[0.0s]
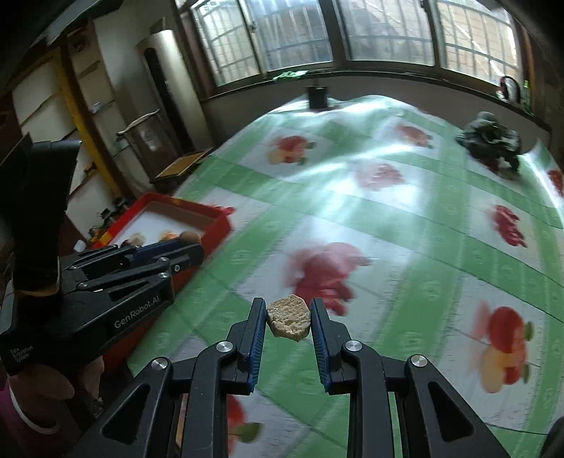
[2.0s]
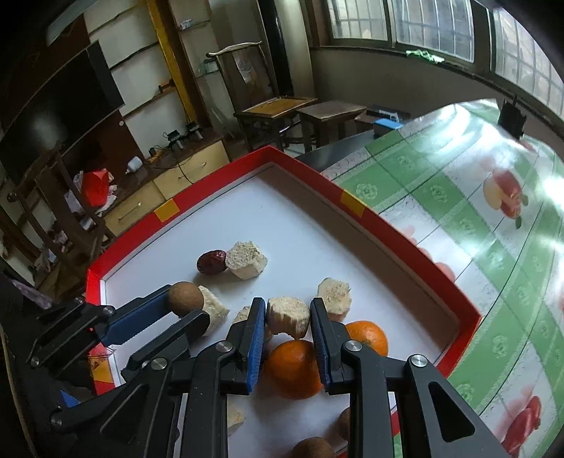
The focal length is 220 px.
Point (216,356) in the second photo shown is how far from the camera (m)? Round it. 0.07
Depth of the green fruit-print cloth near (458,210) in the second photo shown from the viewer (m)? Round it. 0.17
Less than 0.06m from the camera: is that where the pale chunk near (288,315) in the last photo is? Nope.
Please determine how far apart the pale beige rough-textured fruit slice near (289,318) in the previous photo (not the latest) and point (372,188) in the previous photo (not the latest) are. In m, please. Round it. 0.25
